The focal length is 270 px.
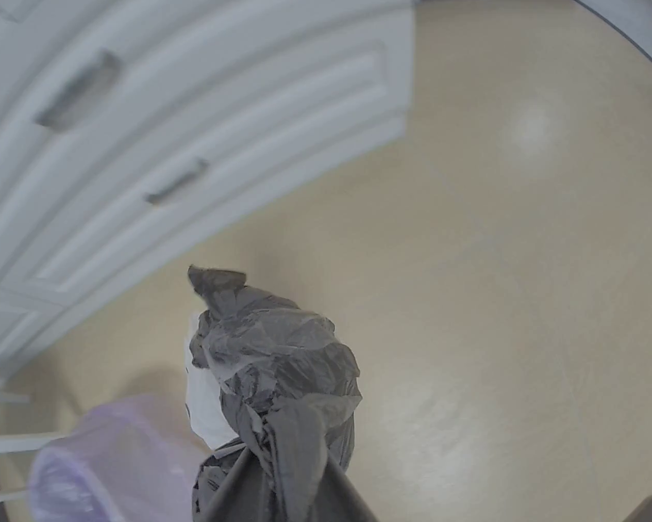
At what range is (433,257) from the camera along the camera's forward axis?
43.2 cm

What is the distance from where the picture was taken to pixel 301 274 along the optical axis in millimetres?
451

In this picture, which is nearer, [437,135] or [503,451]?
[503,451]

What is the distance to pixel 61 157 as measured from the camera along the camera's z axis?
8.35 inches

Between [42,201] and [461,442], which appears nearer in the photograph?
[42,201]

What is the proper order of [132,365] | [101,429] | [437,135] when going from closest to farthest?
[101,429], [132,365], [437,135]

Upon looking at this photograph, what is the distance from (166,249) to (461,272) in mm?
533

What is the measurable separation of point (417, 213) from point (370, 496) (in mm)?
461

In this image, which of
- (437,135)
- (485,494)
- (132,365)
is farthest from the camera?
(437,135)

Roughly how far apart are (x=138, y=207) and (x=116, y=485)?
377mm

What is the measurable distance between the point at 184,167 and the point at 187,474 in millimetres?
416

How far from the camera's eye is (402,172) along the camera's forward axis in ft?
1.629

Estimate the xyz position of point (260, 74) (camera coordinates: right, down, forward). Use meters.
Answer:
(-0.070, -0.226, 0.282)

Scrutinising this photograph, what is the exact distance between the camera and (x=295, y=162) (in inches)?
17.66

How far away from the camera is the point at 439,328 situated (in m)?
0.391

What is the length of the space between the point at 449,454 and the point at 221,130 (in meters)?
0.556

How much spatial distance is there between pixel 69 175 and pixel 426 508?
67.7 cm

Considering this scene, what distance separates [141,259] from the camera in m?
0.451

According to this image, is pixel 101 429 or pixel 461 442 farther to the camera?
pixel 461 442

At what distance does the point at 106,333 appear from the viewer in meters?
0.466

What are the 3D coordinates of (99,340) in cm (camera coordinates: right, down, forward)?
(-52.1, 17.4, 46.2)

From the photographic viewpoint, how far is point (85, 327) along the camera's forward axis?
48.1 cm

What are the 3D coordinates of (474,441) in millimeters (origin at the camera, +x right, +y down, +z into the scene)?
(231, 255, 322)
